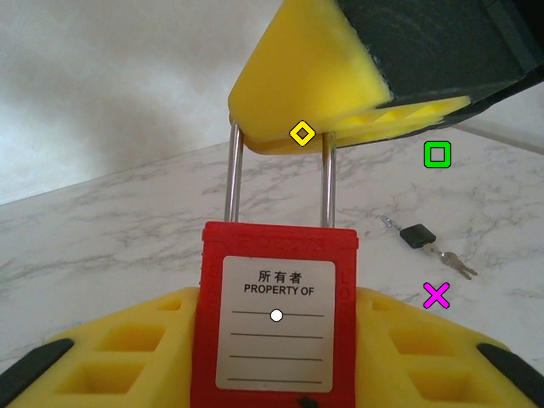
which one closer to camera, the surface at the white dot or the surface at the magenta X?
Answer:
surface at the white dot
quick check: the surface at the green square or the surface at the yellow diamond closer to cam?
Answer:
surface at the yellow diamond
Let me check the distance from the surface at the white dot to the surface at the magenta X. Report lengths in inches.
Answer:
12.6
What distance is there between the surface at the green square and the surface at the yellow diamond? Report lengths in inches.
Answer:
23.9
